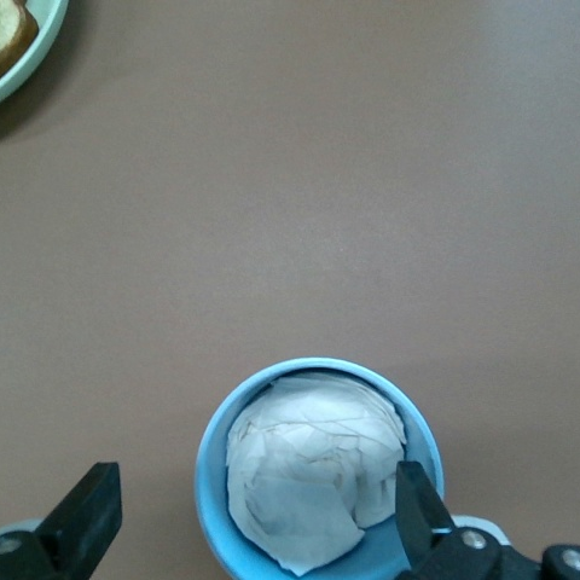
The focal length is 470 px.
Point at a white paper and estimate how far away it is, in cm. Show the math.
Pixel: (315, 447)
Edges: (241, 531), (386, 399)
Size in the image = sqrt((386 - 241)^2 + (531 - 399)^2) = 196 px
Actual size ≈ 6.9 cm
Depth = focal length * actual size / size in the image = 470 * 6.9 / 196 = 16.5 cm
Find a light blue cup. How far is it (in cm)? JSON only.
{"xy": [377, 558], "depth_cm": 16.0}
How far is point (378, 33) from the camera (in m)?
0.269
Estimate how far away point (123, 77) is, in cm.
27.9
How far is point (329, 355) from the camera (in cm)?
25.0
